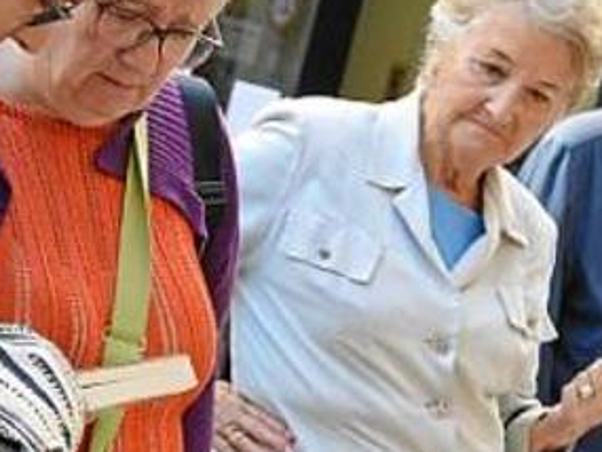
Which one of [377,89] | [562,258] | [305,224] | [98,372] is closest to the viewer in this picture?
[98,372]

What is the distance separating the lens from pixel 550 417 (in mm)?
3247

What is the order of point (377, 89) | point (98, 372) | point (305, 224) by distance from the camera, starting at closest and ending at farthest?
point (98, 372) → point (305, 224) → point (377, 89)

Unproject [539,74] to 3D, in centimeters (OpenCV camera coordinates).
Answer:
(32, -20, 317)

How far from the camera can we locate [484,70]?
3169 mm

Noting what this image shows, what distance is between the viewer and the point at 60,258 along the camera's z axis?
2310 millimetres

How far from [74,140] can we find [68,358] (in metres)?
0.28

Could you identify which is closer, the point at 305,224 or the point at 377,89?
the point at 305,224

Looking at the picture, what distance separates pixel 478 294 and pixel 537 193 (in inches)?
39.1

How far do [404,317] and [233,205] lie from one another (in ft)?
1.48

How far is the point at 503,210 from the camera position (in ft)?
10.6

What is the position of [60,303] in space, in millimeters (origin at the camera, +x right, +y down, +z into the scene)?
(-235, 75, 2269)

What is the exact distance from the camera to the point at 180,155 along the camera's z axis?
2586 mm

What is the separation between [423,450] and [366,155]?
409mm

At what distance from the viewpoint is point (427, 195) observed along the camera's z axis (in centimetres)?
316

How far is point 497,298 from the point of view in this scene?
10.4 ft

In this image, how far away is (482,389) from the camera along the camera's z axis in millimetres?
3142

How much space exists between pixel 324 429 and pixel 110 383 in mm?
1003

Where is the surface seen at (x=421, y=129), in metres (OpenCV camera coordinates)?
(0.16, -0.13, 3.21)

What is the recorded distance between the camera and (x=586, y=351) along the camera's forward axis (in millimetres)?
4038

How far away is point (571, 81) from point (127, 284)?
1.04m

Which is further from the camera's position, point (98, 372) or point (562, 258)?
point (562, 258)

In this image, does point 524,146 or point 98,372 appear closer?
point 98,372
